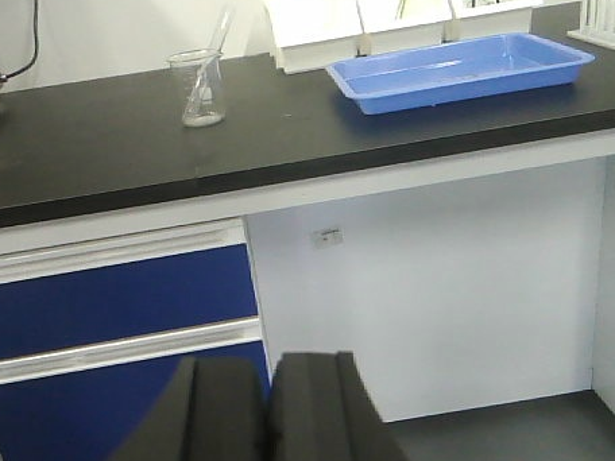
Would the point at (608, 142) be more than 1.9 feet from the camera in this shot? yes
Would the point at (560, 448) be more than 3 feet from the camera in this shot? yes
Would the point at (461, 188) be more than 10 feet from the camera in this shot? no
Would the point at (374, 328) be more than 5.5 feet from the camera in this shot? no
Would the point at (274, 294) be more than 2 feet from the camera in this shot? yes
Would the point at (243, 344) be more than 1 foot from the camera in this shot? yes
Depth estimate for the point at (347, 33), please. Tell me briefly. About 3.8 feet.
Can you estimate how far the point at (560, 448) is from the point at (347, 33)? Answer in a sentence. It comes to 2.9 feet.
